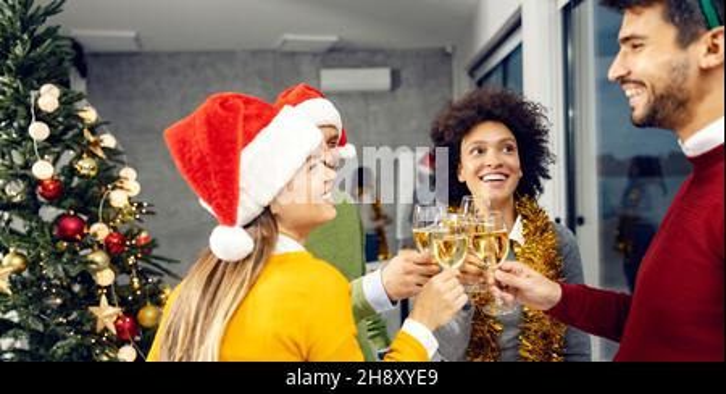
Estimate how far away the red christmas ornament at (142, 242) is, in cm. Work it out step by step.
Edge pixels: (143, 230), (143, 254)
Actual size ≈ 8.6 cm
Apparent size = 254 - 230 = 24 px
Focal length ≈ 650 px
Depth = focal length * actual size / apparent size = 650 * 8.6 / 24 = 232.9 cm
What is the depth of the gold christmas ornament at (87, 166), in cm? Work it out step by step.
Edge pixels: (74, 166), (98, 166)
Actual size ≈ 8.0 cm
Apparent size = 98 - 74 = 24 px
Depth = focal length * actual size / apparent size = 650 * 8.0 / 24 = 216.7 cm
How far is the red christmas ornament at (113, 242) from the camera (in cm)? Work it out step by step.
Edge pixels: (115, 231), (115, 254)
Actual size ≈ 8.0 cm
Apparent size = 254 - 231 = 23 px
Depth = focal length * actual size / apparent size = 650 * 8.0 / 23 = 226.1 cm
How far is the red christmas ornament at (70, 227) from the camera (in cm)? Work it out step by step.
Edge pixels: (54, 227), (86, 227)
Actual size ≈ 10.7 cm
Apparent size = 86 - 54 = 32 px
Depth = focal length * actual size / apparent size = 650 * 10.7 / 32 = 217.3 cm
